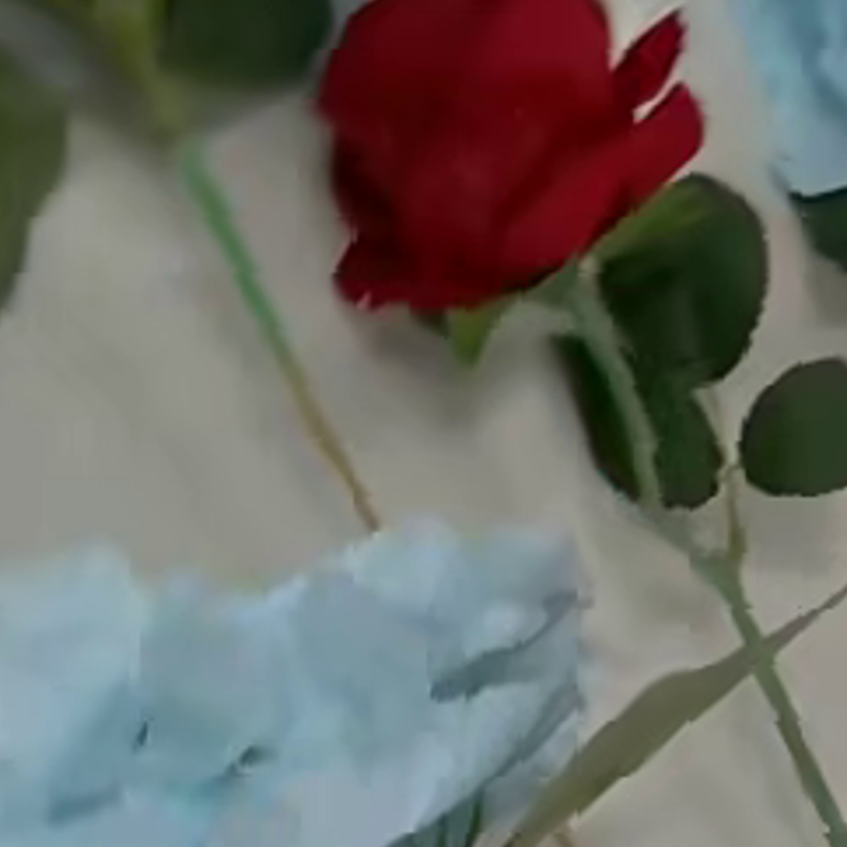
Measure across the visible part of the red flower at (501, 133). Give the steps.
Physical span ~ 7.9 cm
Edge pixels: (335, 168), (688, 94)
Span in pixels = sqrt((688 - 335)**2 + (168 - 94)**2) = 361 px
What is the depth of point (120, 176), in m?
0.284
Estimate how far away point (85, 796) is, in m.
0.194
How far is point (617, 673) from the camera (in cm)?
34.1
